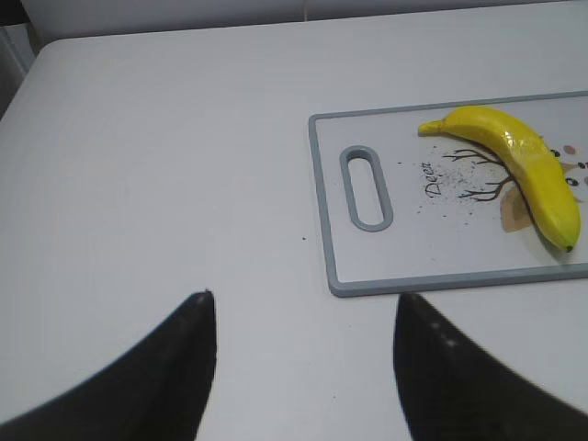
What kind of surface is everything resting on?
A plain white tabletop
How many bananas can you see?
There is one banana.
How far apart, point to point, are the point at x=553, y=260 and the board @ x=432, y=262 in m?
0.100 m
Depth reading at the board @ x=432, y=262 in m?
0.385 m
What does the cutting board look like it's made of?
Plastic
